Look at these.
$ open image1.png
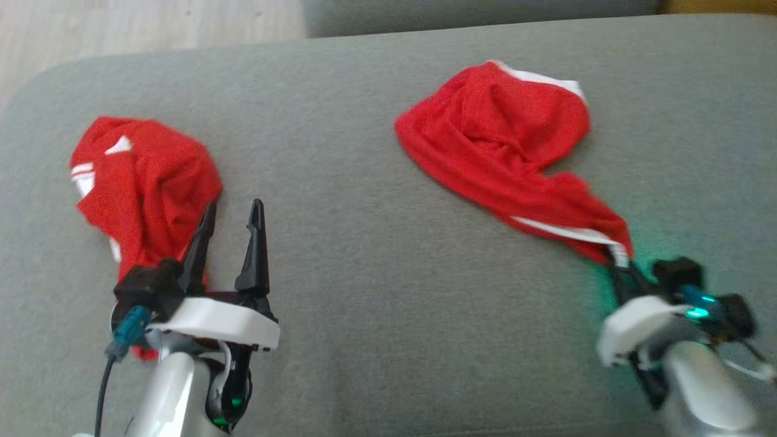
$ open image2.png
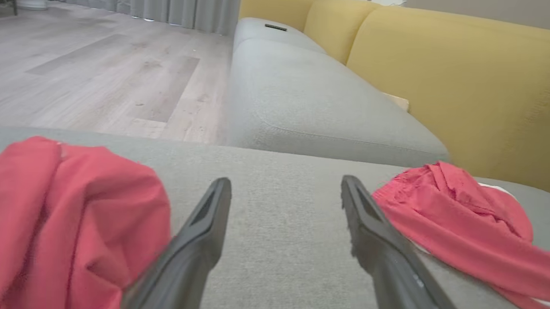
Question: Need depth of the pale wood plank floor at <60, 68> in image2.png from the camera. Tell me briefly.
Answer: The camera is 145.3 centimeters from the pale wood plank floor at <60, 68> in image2.png.

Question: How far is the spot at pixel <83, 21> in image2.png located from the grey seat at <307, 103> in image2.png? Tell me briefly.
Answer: I get 270.7 centimeters.

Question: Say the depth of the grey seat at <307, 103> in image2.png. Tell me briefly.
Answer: The camera is 69.1 centimeters from the grey seat at <307, 103> in image2.png.

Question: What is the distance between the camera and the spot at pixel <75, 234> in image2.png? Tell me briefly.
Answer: 15.6 centimeters, roughly.

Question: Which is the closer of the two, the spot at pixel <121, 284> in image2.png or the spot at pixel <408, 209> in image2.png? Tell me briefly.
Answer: The spot at pixel <121, 284> in image2.png is closer to the camera.

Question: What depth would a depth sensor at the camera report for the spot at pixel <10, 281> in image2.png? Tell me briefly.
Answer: Approximately 12.6 centimeters.

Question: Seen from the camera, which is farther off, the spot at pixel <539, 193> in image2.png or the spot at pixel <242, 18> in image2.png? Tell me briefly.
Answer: The farther one is the spot at pixel <242, 18> in image2.png.

